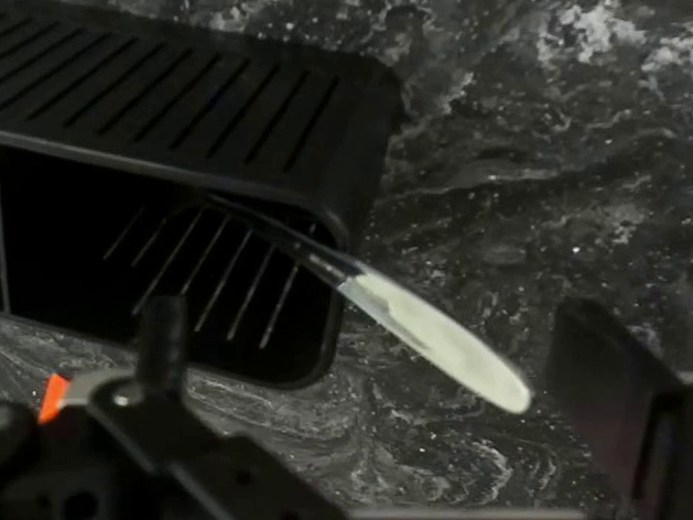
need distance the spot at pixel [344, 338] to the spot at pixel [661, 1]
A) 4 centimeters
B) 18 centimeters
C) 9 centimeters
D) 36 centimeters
B
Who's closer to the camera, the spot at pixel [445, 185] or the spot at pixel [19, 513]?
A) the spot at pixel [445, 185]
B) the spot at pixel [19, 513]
B
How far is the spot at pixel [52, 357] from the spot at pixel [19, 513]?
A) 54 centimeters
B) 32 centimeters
B
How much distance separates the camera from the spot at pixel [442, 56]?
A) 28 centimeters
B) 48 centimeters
A
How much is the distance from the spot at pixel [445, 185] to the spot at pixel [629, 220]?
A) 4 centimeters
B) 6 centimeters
B
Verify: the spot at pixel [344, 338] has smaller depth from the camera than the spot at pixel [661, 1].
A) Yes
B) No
B
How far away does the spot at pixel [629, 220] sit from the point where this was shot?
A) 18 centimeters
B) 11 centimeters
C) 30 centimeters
C
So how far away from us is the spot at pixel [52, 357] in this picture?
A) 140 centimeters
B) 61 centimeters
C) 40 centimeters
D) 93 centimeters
C
